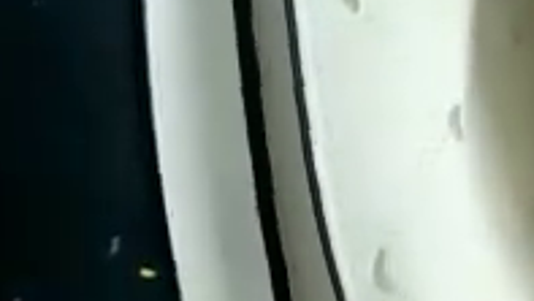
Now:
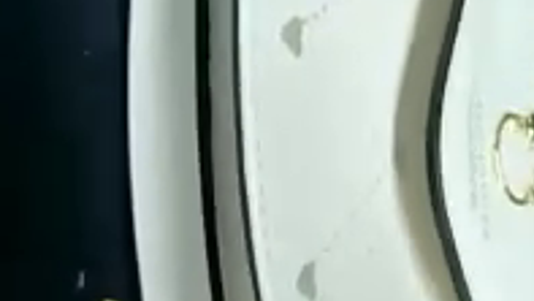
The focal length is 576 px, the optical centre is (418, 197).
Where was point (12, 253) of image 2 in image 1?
[32, 223]
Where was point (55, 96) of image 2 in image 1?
[84, 48]
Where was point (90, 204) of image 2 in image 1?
[122, 168]
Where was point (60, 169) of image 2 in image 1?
[89, 129]
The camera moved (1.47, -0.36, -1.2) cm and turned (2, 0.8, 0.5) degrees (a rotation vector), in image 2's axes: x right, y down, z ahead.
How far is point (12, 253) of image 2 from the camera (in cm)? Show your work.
In image 1: (32, 223)
Lens distortion: too large to triangulate
Depth ≈ 11.5 cm
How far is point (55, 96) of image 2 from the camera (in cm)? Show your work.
In image 1: (84, 48)
Lens distortion: too large to triangulate
Depth ≈ 12.5 cm
